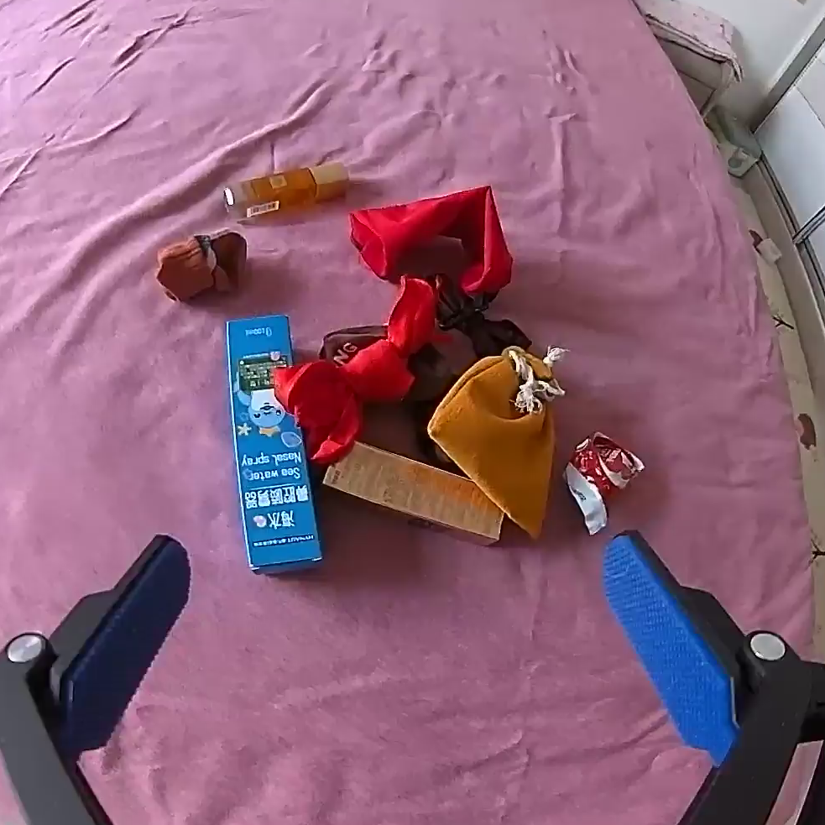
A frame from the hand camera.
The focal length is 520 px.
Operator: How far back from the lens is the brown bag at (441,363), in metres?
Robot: 0.390 m.
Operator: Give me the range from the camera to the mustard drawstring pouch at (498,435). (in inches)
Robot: 13.1 in.
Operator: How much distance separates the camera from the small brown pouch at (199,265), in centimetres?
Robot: 38.1 cm.
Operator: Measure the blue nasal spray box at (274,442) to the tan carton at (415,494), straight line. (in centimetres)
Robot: 9.9 cm.
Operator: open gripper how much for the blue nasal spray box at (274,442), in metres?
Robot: 0.046 m.
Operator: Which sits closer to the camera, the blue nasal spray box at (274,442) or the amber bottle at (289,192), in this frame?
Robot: The blue nasal spray box.
